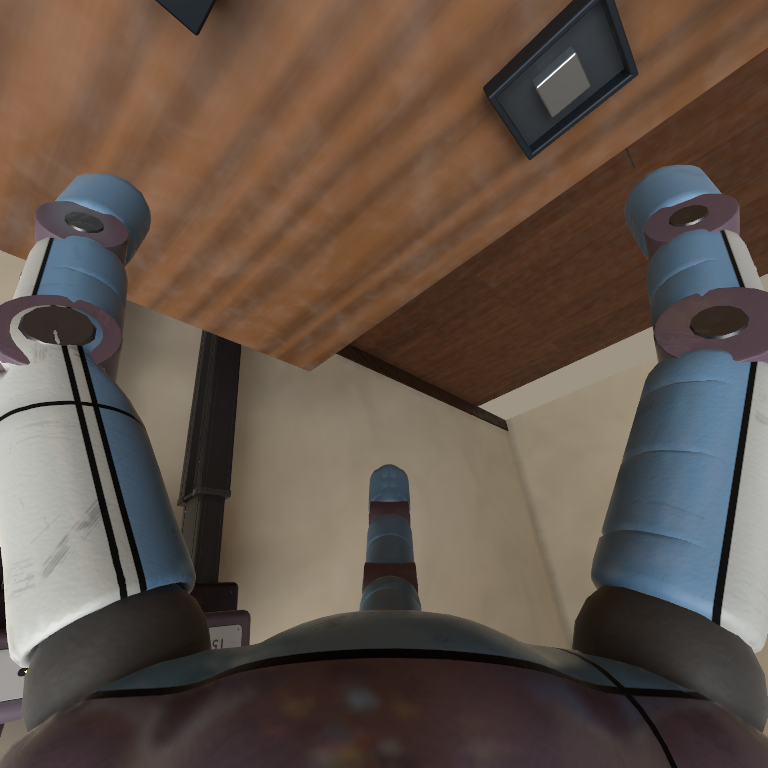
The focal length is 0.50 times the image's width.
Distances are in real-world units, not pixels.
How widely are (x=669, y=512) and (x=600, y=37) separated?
420 millimetres

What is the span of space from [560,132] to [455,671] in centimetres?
45.3

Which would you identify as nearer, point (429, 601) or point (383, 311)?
point (383, 311)

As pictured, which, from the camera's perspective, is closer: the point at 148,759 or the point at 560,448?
the point at 148,759

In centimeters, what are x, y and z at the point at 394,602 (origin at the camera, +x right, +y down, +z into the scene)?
(0.3, 6.3, 11.7)

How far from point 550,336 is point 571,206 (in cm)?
83.9

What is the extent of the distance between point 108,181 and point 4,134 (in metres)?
0.38

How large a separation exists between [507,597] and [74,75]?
7.929 ft

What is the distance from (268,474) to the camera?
137.6 cm

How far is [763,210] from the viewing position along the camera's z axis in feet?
5.19

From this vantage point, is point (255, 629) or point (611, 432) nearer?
point (255, 629)

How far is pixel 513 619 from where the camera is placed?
6.771 ft

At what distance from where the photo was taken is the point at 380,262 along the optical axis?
0.51 m

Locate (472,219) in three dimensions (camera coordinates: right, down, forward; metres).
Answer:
(0.102, -0.190, 0.467)

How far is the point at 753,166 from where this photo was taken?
4.607 ft

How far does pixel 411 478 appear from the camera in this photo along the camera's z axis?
6.380ft

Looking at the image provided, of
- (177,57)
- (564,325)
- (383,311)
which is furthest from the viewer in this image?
(564,325)

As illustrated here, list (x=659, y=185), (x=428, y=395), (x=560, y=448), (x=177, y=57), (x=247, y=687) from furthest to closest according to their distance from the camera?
(x=560, y=448) > (x=428, y=395) > (x=177, y=57) > (x=659, y=185) > (x=247, y=687)

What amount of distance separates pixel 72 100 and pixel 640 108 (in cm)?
49.6

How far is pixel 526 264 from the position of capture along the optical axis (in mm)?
1687

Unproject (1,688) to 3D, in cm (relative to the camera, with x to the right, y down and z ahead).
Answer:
(-41.2, 32.8, 43.5)

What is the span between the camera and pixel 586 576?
241.3 centimetres

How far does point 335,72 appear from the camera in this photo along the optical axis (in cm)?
32.8
